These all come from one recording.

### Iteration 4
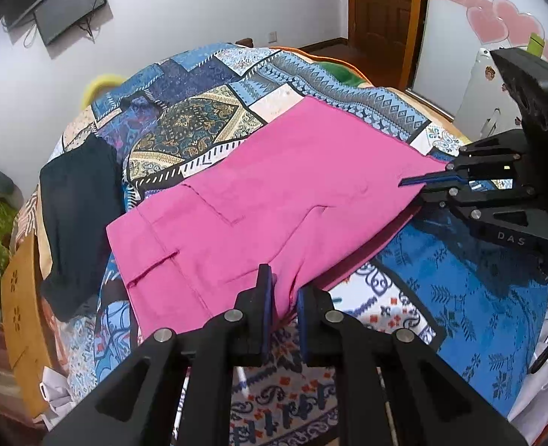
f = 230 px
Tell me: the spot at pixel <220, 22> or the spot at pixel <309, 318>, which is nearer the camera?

The spot at pixel <309, 318> is nearer the lens.

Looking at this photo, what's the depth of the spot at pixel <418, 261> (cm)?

13.6 cm.

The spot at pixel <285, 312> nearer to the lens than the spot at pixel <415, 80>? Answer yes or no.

yes


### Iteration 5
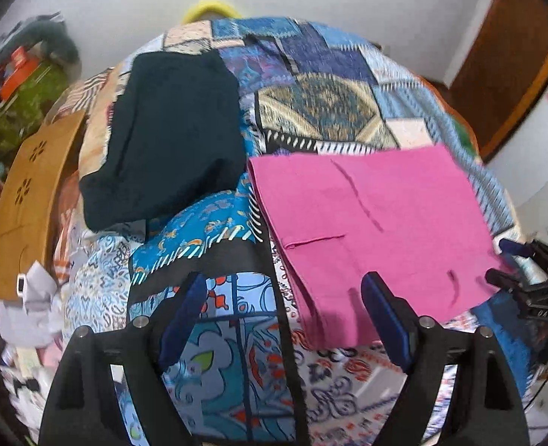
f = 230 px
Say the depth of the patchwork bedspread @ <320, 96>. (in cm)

33.3 cm, roughly.

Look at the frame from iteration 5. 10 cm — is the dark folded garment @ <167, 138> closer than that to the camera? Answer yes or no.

no

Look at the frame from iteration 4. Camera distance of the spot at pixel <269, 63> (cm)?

It's roughly 44.1 cm from the lens.

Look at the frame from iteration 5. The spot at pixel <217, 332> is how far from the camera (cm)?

The camera is 13.5 cm from the spot at pixel <217, 332>.

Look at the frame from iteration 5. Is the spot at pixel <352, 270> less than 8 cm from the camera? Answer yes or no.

no

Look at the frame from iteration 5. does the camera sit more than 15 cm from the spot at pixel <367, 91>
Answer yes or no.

yes

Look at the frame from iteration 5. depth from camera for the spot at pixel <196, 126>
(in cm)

27.5 cm from the camera.

